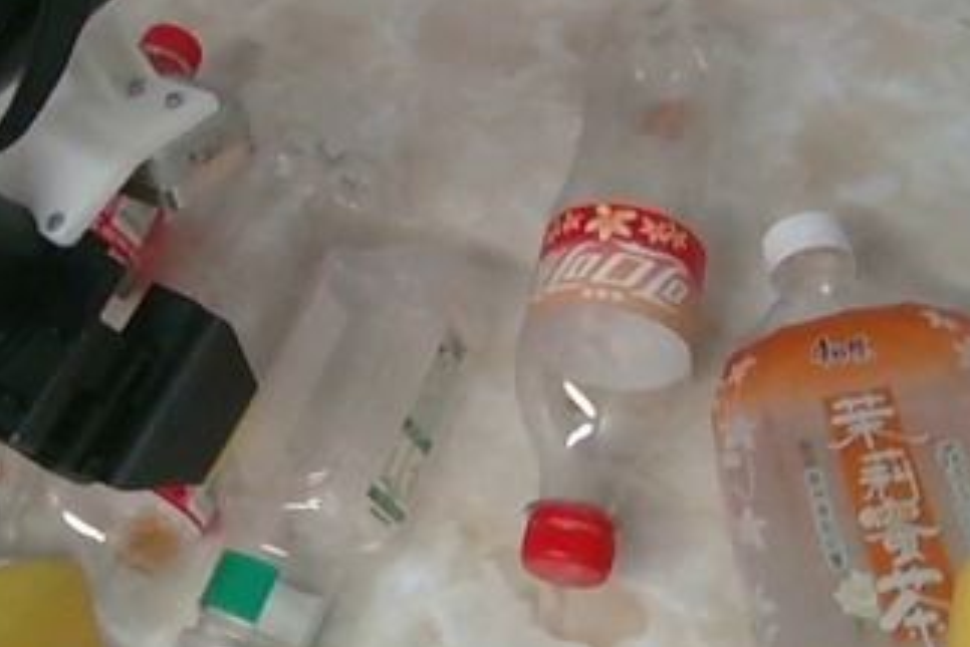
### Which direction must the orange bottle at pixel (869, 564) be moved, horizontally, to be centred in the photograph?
left

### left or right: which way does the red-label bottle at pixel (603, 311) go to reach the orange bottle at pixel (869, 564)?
right

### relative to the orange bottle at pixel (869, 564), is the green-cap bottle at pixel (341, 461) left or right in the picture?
left

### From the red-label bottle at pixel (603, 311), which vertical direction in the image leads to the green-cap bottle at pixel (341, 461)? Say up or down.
down

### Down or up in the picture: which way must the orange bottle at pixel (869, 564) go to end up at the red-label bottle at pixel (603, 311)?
up

